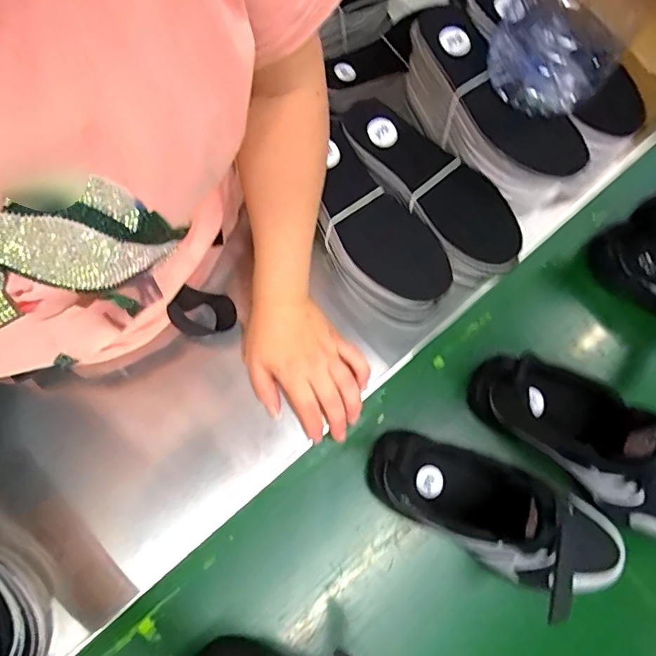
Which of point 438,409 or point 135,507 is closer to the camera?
point 438,409

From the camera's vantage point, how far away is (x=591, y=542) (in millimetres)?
408

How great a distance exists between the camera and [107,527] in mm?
679

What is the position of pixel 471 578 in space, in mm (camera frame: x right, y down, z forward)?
(134, 233, 459)

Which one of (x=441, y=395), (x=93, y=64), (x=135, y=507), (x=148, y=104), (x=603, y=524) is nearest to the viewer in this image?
(x=93, y=64)

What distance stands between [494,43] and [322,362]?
322 millimetres

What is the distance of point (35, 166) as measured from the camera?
0.196 m

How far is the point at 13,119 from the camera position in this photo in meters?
0.177

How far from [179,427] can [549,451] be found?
0.460 m

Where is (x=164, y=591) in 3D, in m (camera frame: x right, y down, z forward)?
(-0.143, 0.230, 0.429)

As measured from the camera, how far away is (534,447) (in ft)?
1.429

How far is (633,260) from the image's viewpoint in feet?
1.571

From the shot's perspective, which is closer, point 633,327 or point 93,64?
point 93,64

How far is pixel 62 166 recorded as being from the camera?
0.204 m

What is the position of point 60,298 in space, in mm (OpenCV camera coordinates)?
(-134, -15, 247)

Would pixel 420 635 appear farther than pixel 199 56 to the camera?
Yes

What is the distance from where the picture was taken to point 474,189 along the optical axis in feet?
1.538

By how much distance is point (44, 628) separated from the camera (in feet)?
1.261

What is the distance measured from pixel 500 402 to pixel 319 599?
0.232 metres

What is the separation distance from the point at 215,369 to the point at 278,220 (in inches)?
10.29

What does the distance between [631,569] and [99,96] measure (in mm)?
532

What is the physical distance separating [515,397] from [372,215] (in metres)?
0.200

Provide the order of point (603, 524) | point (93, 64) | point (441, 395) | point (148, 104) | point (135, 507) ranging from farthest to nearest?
point (135, 507) > point (441, 395) > point (603, 524) > point (148, 104) > point (93, 64)
